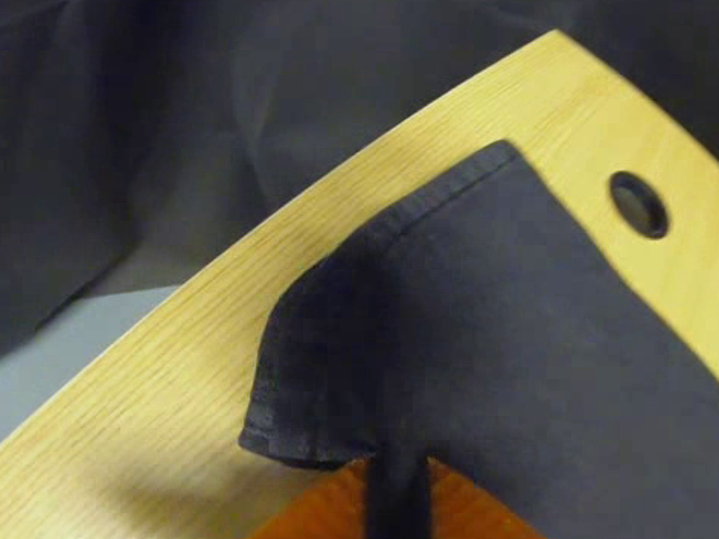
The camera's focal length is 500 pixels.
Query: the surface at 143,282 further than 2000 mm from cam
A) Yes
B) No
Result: B
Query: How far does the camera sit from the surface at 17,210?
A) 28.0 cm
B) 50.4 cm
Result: B
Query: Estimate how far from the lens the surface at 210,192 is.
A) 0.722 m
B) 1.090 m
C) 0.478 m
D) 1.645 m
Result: A
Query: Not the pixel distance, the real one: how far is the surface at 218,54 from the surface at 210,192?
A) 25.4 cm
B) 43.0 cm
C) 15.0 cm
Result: A
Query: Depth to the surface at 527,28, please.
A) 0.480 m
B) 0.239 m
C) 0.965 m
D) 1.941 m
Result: A
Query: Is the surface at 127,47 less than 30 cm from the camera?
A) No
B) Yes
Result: A
